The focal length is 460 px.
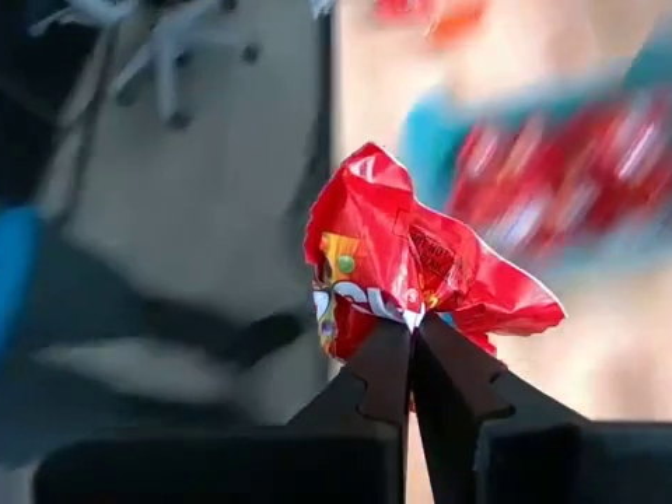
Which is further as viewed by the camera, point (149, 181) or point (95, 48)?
point (95, 48)

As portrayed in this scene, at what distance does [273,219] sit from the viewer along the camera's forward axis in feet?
5.020

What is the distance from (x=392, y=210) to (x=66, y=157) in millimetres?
2333

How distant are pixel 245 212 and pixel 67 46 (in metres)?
1.303

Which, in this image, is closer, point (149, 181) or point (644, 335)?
point (644, 335)

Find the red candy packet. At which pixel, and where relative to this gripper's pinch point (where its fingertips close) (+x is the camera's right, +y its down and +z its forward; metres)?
(405, 259), offset (-0.004, -0.017, -0.008)

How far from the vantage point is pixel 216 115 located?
1814 mm

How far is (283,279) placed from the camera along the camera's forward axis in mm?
1423

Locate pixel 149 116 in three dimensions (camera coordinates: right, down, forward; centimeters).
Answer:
(-78.0, -56.8, 196.5)

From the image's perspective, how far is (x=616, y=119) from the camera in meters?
0.320

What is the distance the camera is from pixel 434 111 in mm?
334

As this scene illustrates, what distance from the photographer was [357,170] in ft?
0.356

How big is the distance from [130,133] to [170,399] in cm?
116.2

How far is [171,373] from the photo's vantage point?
1.411m

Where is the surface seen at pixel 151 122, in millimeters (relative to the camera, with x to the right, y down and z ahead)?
(-759, -538, 1941)

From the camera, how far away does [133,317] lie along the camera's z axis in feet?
5.135

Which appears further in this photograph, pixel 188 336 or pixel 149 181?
pixel 149 181

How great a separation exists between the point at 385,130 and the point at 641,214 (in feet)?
0.749
